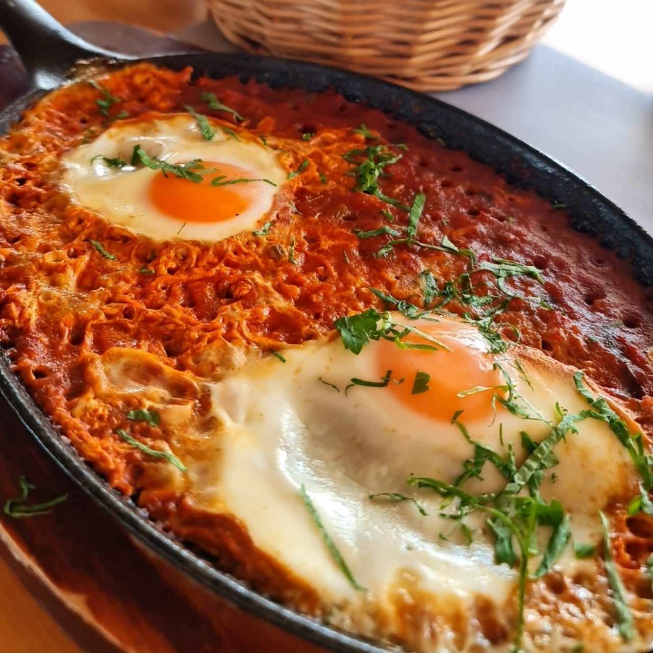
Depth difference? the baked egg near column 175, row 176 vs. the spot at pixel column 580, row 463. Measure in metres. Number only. 0.065
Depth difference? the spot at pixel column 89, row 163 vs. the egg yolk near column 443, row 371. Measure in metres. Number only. 0.058
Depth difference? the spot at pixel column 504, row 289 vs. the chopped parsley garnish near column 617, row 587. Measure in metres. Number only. 0.074
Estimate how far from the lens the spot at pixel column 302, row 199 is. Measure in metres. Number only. 0.394
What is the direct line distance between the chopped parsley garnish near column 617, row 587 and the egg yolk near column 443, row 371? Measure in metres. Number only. 0.082
